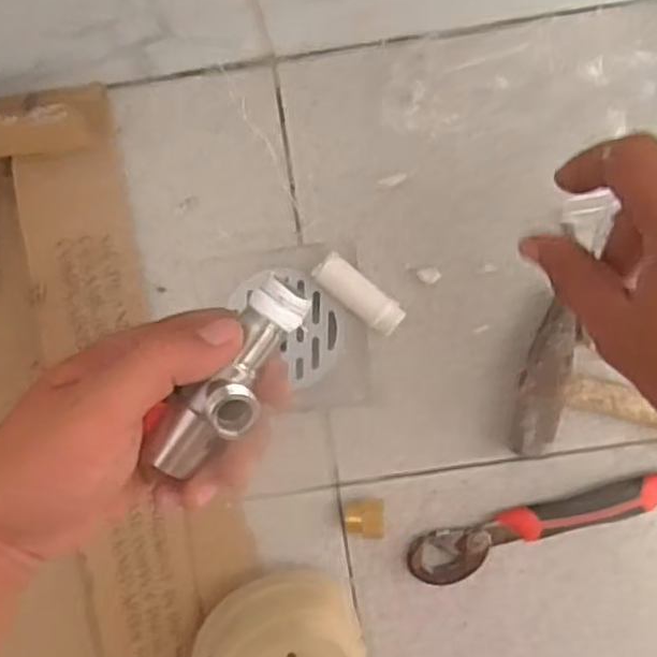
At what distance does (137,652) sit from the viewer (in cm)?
46.7

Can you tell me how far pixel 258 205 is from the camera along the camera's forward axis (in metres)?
0.465

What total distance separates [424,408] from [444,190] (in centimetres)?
13.4

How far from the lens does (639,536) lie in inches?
18.53

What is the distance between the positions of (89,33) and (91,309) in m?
0.158

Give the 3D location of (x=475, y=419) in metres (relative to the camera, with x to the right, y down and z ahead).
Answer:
(0.093, 0.058, 0.469)

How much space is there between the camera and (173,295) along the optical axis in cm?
46.6

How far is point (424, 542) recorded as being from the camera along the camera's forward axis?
466mm

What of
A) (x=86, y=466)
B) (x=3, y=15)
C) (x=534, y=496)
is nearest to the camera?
(x=86, y=466)

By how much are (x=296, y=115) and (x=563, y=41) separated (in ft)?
0.506

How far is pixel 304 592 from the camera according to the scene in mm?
432

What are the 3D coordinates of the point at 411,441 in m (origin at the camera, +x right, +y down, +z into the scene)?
(0.053, 0.072, 0.467)

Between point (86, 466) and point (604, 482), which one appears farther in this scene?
point (604, 482)

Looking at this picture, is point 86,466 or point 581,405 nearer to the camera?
point 86,466

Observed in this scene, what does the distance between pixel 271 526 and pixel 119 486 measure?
8.81 inches

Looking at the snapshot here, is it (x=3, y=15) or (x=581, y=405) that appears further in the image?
(x=581, y=405)

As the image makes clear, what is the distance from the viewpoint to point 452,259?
0.465 meters

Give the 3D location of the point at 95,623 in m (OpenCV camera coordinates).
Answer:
(-0.152, 0.191, 0.462)

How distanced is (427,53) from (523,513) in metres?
0.283

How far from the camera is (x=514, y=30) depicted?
17.21 inches

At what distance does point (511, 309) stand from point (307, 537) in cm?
19.5

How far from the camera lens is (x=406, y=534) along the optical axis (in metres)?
0.472

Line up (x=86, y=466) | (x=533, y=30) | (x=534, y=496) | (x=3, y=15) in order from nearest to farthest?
(x=86, y=466) < (x=3, y=15) < (x=533, y=30) < (x=534, y=496)
